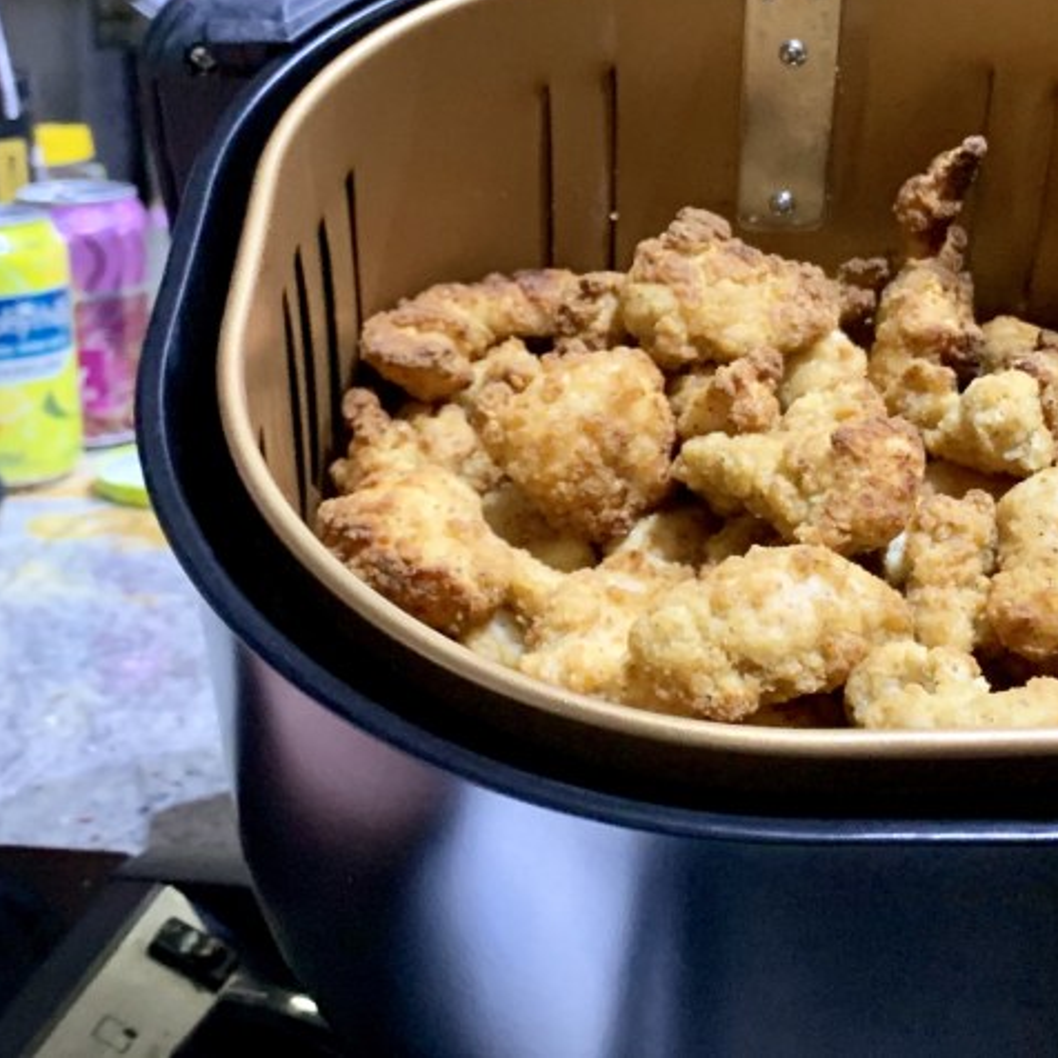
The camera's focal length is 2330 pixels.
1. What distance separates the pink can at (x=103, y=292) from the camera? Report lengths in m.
0.987 meters
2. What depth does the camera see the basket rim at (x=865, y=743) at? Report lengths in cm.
41.9 centimeters
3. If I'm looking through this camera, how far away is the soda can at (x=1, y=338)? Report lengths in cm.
91.1 centimeters
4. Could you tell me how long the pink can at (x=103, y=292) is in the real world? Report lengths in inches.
4.4 inches
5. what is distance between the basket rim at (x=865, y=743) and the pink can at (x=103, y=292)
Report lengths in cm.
64.6 centimeters
